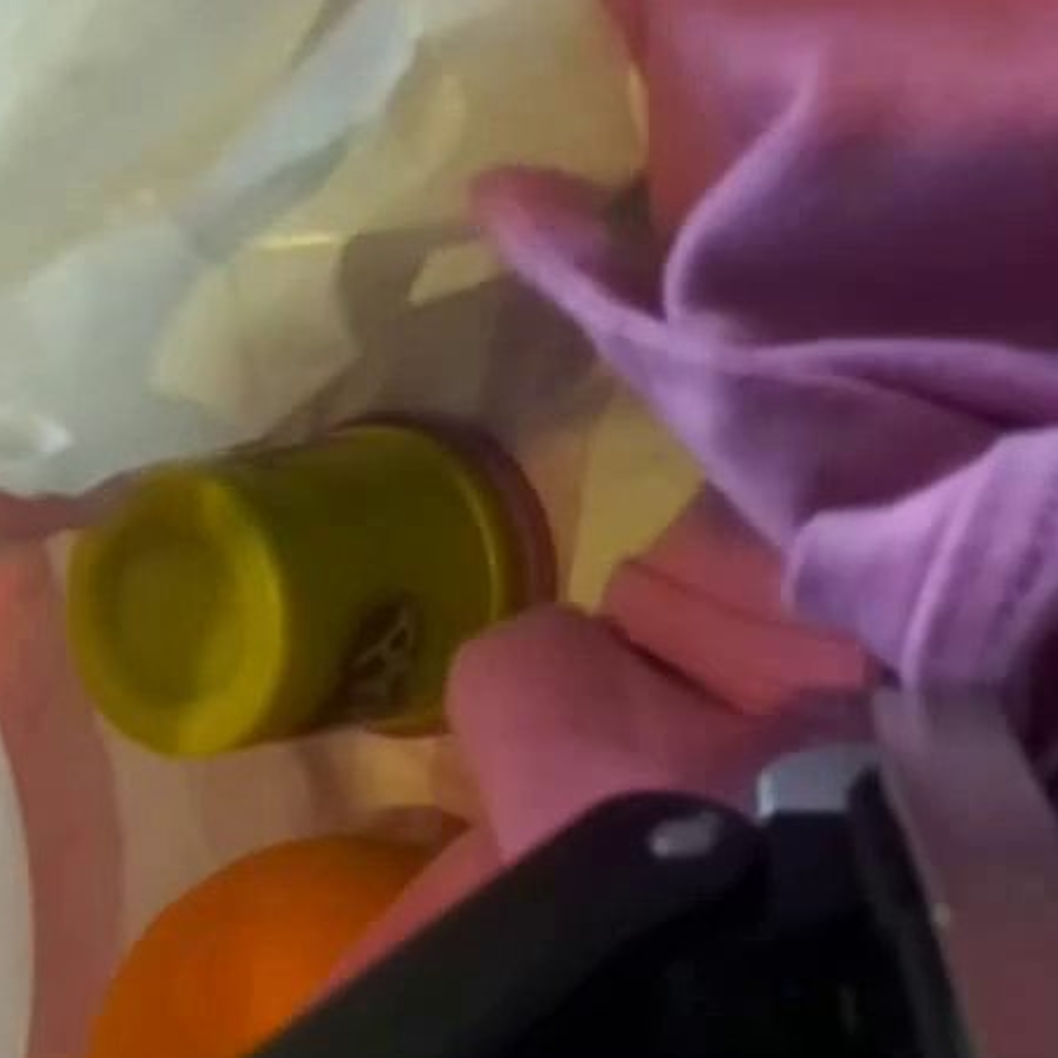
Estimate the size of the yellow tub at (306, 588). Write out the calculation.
Real size ≈ 6.9 cm
Edges: (73, 649), (550, 542)
Apparent size = √((550 − 73)² + (649 − 542)²) = 489 px
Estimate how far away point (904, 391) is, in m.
0.14
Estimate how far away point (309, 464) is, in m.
0.23
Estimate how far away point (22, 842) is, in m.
0.27
